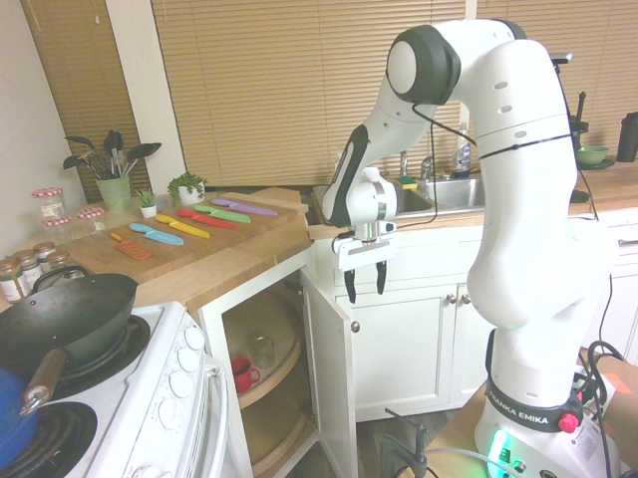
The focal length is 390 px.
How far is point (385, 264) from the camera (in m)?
1.07
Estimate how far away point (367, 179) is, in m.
0.93
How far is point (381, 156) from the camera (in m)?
0.76
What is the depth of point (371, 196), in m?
0.87
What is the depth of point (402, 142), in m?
0.73
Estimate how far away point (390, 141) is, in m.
0.73
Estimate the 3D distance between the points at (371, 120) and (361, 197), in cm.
18.4
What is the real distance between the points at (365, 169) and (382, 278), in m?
0.31
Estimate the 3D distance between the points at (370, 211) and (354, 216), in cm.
3.8
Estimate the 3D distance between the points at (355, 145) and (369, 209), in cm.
16.9
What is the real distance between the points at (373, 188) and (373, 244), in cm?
19.7
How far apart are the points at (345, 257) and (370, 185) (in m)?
0.20
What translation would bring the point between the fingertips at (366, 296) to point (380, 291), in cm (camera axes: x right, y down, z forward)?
4.0, -1.2, 1.0
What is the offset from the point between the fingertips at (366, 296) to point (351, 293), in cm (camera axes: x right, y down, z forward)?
-4.3, -1.2, -3.1
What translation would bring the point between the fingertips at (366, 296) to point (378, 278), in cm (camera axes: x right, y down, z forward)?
3.4, -4.8, 0.8
